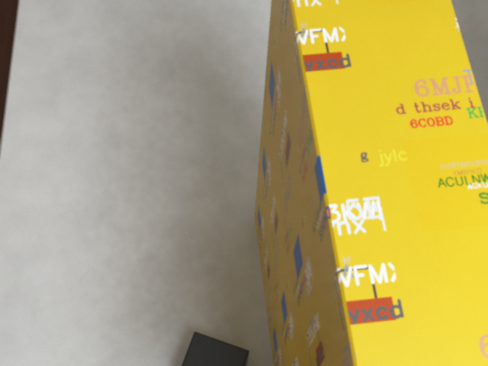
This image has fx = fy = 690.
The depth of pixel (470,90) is 21.4cm.
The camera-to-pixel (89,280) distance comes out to 47.2cm.
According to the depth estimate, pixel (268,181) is 36.1cm from the camera.
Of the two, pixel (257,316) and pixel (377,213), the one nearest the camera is pixel (377,213).
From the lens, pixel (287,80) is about 25.4cm away.
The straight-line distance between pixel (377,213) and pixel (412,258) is 1.6cm.
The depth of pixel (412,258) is 19.1cm.
